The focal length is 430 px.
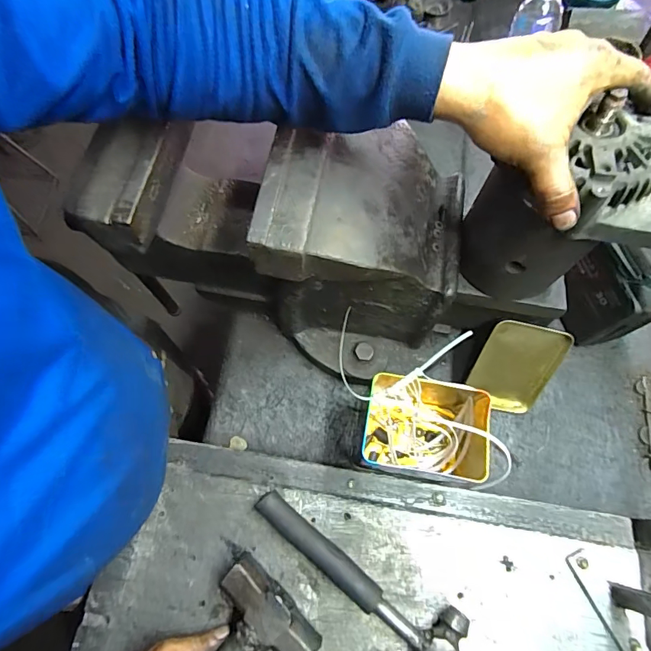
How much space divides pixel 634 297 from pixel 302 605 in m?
0.49

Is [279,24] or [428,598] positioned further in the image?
[428,598]

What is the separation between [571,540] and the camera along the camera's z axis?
48.1cm

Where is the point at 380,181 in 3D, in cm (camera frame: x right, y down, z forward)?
(5.0, -13.0, 39.0)

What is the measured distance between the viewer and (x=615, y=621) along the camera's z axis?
0.45m

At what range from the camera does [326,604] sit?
455 millimetres

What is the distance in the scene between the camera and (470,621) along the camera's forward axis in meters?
0.45

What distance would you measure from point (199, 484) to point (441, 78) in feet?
1.53

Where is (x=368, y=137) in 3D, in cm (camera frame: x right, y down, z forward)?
(3.9, -17.3, 39.4)

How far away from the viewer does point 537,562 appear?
47.1cm

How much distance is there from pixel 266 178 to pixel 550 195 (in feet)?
0.70

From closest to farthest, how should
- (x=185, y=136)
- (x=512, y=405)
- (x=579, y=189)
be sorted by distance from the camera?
1. (x=579, y=189)
2. (x=185, y=136)
3. (x=512, y=405)

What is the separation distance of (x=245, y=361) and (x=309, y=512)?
205 mm

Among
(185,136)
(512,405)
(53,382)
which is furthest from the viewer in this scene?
(512,405)

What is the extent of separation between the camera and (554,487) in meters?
0.53

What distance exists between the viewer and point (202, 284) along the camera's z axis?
54.9cm

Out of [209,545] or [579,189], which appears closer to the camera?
[579,189]

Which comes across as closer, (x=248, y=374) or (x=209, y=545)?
(x=209, y=545)

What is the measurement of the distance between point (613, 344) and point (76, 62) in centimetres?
66.9

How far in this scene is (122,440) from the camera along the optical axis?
33.3cm

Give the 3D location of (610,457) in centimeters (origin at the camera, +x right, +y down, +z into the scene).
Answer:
(36.4, 16.9, 55.1)

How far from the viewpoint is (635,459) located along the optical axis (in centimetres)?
54.6

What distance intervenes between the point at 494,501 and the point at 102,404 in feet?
1.40
